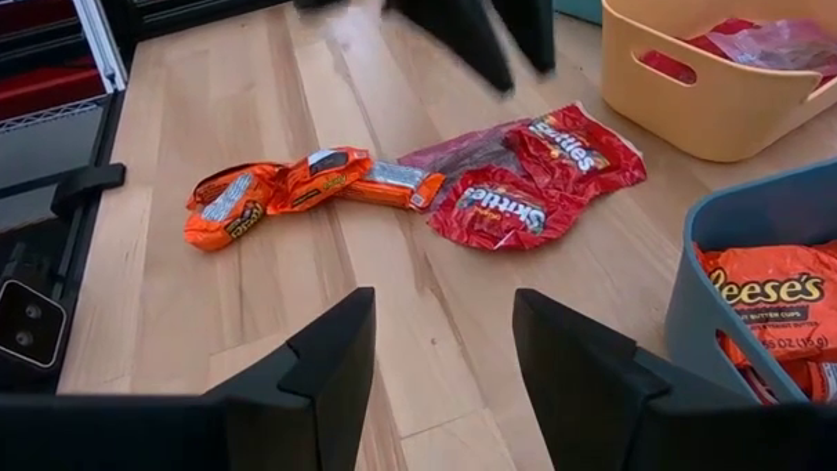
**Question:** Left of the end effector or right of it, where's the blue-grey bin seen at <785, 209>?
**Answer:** right

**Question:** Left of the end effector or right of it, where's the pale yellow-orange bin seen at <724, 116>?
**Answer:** right

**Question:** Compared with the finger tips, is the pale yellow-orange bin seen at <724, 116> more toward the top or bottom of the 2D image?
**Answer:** top

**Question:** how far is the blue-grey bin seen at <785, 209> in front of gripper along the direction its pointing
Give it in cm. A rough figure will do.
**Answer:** around 10 centimeters

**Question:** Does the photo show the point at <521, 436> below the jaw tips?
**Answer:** yes

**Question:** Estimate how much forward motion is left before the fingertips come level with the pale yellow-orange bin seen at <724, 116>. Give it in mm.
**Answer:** around 177 millimeters

